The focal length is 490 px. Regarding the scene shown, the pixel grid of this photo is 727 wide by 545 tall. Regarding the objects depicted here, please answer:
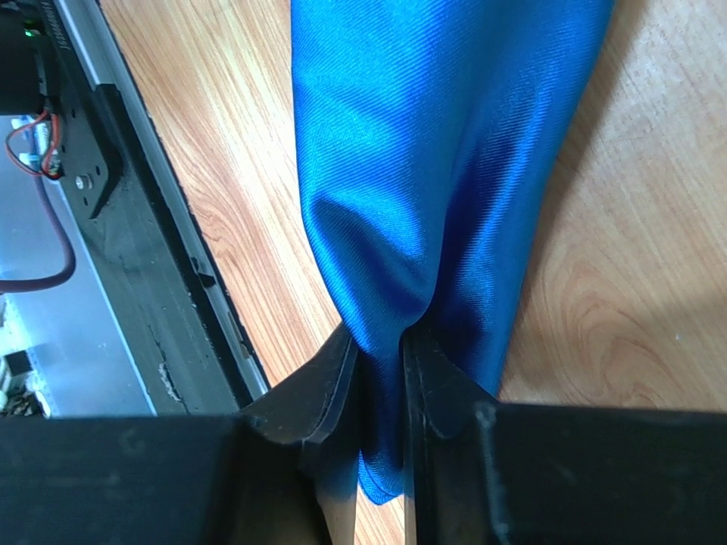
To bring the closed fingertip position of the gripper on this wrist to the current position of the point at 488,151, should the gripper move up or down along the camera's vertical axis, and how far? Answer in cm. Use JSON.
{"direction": "up", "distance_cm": 4.5}

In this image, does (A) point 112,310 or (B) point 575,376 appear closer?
(B) point 575,376

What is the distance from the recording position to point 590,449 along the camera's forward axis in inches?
1.25

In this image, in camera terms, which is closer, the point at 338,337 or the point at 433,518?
the point at 433,518

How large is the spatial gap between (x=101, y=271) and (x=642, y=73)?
1.194ft

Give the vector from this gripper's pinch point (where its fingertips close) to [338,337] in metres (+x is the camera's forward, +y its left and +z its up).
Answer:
(-0.028, 0.011, 0.000)

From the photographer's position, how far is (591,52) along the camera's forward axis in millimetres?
102

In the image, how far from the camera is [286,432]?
0.068 meters

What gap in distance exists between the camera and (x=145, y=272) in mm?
311

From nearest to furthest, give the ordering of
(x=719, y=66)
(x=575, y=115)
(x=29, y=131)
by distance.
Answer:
(x=719, y=66) → (x=575, y=115) → (x=29, y=131)

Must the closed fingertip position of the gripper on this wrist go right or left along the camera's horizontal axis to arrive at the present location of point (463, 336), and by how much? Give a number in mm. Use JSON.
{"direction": "right", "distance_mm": 22}

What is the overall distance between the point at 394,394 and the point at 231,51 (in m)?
0.157

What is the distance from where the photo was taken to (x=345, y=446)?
0.302ft

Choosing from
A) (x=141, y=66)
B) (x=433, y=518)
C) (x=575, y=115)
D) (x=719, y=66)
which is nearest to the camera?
(x=433, y=518)

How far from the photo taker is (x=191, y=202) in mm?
253

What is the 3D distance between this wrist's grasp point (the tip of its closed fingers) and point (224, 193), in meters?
0.118

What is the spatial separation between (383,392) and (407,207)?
0.044 metres

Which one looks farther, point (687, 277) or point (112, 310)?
point (112, 310)

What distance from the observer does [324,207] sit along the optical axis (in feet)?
0.374

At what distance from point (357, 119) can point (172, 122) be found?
0.174 metres

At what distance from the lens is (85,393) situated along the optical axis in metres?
0.501

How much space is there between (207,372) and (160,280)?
64mm

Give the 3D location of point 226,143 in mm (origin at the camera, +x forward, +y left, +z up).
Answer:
(217, 60, 57)

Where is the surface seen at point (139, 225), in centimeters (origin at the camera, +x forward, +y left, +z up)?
(30.2, 13.7, 2.8)

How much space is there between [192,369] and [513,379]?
8.50 inches

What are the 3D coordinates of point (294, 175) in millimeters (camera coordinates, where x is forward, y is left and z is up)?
(190, 27, 37)

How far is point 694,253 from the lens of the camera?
103mm
